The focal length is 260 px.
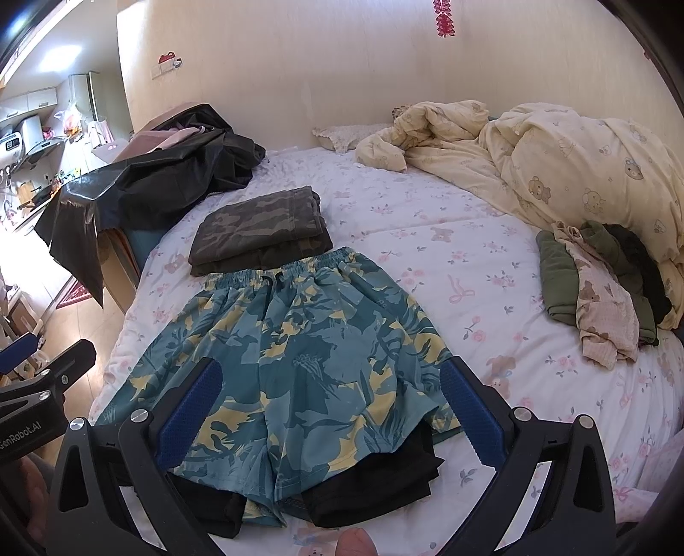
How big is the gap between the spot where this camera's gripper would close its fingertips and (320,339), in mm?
273

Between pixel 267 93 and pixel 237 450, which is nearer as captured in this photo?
pixel 237 450

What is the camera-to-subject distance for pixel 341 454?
22.4cm

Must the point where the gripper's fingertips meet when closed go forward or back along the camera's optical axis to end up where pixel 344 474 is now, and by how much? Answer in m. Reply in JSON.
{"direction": "forward", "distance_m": 0.071}

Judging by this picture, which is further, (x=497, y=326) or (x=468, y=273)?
(x=468, y=273)

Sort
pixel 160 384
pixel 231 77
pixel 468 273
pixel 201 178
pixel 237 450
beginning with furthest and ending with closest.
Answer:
pixel 231 77 → pixel 201 178 → pixel 468 273 → pixel 160 384 → pixel 237 450

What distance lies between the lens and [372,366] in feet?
1.13

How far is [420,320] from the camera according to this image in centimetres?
40.5

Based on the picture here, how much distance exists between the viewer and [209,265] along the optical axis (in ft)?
1.86

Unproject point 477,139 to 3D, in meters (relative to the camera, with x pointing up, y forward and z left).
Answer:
(0.622, 0.877, -0.623)

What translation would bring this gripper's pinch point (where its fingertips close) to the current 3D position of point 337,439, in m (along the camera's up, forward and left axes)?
(-0.125, 0.116, -0.006)

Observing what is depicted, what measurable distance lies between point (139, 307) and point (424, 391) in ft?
1.97

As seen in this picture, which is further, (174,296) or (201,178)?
(201,178)

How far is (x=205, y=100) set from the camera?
1.33 m

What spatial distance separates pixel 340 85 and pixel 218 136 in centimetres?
95.8

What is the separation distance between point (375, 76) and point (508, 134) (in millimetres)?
1231

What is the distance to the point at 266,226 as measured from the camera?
574mm

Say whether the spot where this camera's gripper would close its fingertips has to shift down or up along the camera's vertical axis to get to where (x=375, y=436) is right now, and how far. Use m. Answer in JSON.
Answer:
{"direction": "down", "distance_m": 0.122}

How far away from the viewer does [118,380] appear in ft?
1.08

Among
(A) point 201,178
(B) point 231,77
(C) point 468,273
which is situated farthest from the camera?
(B) point 231,77

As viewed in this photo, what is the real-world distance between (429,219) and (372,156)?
57.0 centimetres

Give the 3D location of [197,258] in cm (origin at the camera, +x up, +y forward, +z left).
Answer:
(6.1, 55.1, 30.3)

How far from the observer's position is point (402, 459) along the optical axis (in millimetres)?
211

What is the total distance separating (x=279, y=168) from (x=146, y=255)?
3.033ft

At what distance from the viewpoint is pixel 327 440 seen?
9.62 inches

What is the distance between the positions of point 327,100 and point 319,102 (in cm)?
6.2

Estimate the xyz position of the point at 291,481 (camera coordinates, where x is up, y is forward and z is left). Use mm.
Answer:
(-193, 208, 39)
